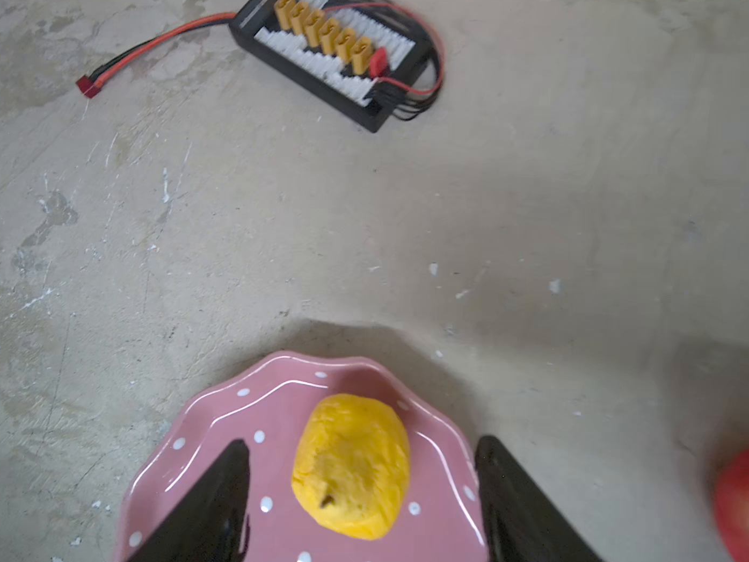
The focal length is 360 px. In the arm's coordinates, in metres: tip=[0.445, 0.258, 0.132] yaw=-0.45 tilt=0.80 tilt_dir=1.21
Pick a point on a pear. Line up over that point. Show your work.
Pear: at (351, 466)
Spot straight below the gripper: (375, 433)
Gap right in the picture ≈ -0.010 m
Gap up in the picture ≈ -0.010 m
Picture right, in the arm's axes = (cos(yaw), sin(yaw)) = (cos(-0.45), sin(-0.45)) = (0.900, -0.435)
Picture up, in the arm's axes = (-sin(yaw), cos(yaw)) = (0.435, 0.900)
Move = gap right × picture right + gap up × picture up = -0.010 × (0.900, -0.435) + (-0.010) × (0.435, 0.900) = (-0.013, -0.005) m
New position = tip + move = (0.445, 0.258) + (-0.013, -0.005) = (0.432, 0.253) m
Distance to move = √((-0.013)² + (-0.005)²) = 0.014 m
Lined up before moving (within 0.02 m)? 0.014 < 0.02, so yes
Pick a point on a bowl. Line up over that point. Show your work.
Bowl: at (215, 425)
Spot straight below the gripper: (375, 433)
Gap right in the picture ≈ -0.092 m
Gap up in the picture ≈ -0.002 m
Picture right, in the arm's axes = (cos(yaw), sin(yaw)) = (cos(-0.45), sin(-0.45)) = (0.900, -0.435)
Picture up, in the arm's axes = (-sin(yaw), cos(yaw)) = (0.435, 0.900)
Move = gap right × picture right + gap up × picture up = -0.092 × (0.900, -0.435) + (-0.002) × (0.435, 0.900) = (-0.084, 0.038) m
New position = tip + move = (0.445, 0.258) + (-0.084, 0.038) = (0.361, 0.296) m
Distance to move = √((-0.084)² + 0.038²) = 0.092 m
Lined up before moving (within 0.02 m)? 0.092 ≥ 0.02, so no
